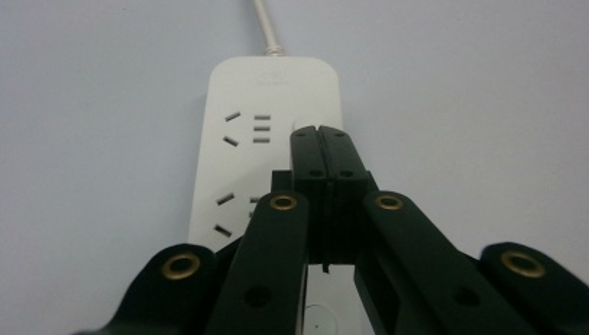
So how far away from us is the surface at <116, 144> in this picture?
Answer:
18.2 cm
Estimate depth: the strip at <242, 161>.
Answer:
14.7 cm
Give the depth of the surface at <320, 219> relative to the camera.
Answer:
8.2 cm
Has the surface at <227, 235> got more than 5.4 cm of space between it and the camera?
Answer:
yes
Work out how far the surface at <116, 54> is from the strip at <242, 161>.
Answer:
14.0 cm
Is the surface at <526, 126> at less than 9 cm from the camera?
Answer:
no
